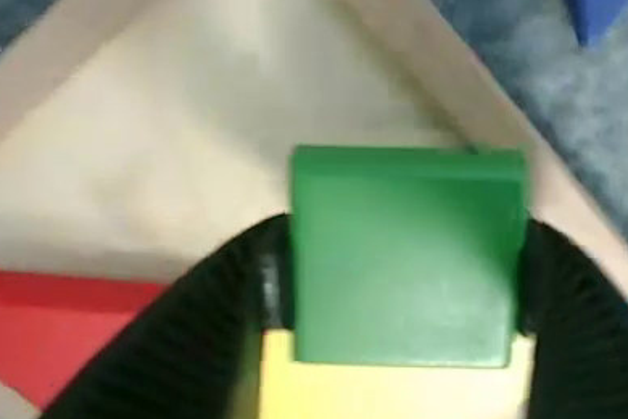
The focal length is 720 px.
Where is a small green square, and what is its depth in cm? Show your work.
Location: (406, 236)
Edge pixels: (293, 255), (517, 258)
Span in pixels = sqrt((517 - 293)^2 + (258 - 255)^2) = 224 px
Real span: about 3.5 cm
Depth = focal length * real span / span in pixels = 720 * 3.5 / 224 = 11.2 cm
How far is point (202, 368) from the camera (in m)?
0.09
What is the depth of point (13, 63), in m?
0.12
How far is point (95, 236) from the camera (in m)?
0.14
